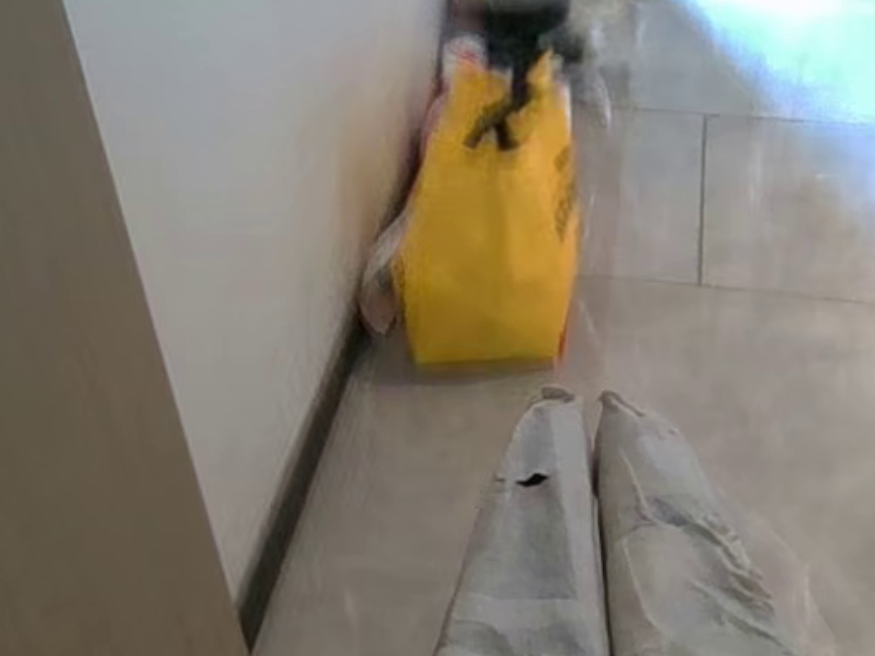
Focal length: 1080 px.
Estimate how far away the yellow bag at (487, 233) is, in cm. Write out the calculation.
Real size ≈ 30.3 cm
Endpoints: (487, 68), (487, 361)
Size in pixels = 361 − 68 = 293 px
Distance = focal length × real size / size in pixels = 1080 × 30.3 / 293 = 111.7 cm
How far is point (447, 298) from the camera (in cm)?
106.8
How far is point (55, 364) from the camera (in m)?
0.24
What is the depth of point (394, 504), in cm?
102.6
